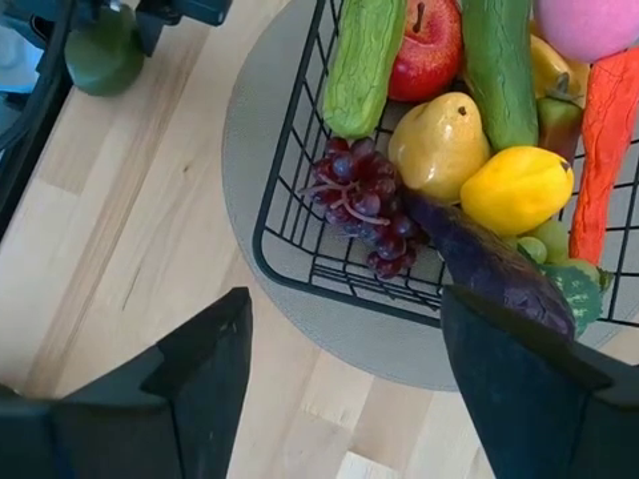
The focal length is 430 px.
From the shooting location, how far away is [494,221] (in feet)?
0.89

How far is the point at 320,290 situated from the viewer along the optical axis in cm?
22.4

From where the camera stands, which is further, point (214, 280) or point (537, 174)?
point (214, 280)

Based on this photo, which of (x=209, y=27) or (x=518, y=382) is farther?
(x=209, y=27)

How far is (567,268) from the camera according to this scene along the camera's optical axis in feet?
0.78

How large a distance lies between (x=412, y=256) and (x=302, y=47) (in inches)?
7.99

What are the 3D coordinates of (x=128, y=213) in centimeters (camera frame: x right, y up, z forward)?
(-16.3, 2.2, 35.5)

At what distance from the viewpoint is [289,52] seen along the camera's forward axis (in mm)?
368

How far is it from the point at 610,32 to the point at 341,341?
10.81 inches

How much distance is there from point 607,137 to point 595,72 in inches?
1.74

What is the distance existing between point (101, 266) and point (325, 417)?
8.72 inches

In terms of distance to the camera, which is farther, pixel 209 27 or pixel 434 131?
pixel 209 27

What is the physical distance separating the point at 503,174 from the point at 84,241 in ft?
1.07

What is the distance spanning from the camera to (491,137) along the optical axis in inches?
11.48

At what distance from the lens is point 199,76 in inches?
14.53

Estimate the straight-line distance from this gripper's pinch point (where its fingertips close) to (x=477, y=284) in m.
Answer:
0.13

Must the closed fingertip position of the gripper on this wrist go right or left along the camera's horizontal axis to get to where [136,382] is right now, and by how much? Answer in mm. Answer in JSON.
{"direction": "left", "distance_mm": 31}

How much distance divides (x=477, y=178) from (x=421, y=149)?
0.142ft

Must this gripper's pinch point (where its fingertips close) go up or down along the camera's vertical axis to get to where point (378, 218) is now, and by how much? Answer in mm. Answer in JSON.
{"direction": "up", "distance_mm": 31}

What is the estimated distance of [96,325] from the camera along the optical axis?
0.34 meters

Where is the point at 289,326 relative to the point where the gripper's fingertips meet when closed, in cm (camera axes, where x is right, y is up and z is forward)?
(-3.0, -5.2, 23.5)

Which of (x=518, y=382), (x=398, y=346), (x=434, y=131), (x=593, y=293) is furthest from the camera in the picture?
(x=398, y=346)

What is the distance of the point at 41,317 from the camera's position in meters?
0.34

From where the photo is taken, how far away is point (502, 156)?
0.27m

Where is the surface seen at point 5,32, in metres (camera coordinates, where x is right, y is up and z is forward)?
(-0.261, 0.172, 0.337)

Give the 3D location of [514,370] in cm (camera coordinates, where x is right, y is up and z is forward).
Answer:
(3.2, -2.2, 7.2)

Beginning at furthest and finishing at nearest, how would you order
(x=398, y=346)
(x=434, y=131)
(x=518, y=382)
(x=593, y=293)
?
(x=398, y=346), (x=434, y=131), (x=593, y=293), (x=518, y=382)
